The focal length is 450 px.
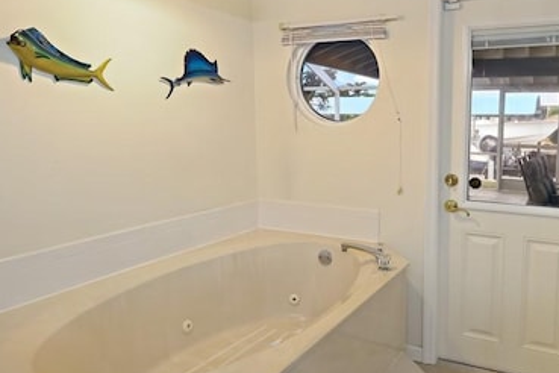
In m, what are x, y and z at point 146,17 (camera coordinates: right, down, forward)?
(-0.61, -0.80, 2.24)

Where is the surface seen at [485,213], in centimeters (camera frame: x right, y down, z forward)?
(108, 14, 221)

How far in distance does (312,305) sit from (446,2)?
1.79 metres

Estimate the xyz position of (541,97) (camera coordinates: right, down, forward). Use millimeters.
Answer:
(1285, -434, 2008)

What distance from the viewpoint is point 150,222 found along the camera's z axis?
2.36m

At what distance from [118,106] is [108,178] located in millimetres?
327

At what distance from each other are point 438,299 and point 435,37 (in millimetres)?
1404

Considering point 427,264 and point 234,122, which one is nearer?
point 427,264

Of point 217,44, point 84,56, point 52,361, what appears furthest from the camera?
point 217,44

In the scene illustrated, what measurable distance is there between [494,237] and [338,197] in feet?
2.98

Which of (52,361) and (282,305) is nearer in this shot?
(52,361)

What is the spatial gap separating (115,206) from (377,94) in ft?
4.70

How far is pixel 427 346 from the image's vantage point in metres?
2.42

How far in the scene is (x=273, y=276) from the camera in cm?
262

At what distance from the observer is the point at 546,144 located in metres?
2.03

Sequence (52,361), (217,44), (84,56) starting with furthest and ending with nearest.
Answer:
(217,44), (84,56), (52,361)

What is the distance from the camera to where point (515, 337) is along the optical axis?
2192 mm

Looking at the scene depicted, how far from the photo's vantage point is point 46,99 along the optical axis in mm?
1918

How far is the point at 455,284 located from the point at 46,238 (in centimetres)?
194

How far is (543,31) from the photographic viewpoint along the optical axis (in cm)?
197

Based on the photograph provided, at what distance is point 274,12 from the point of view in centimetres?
272

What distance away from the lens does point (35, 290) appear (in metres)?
1.94
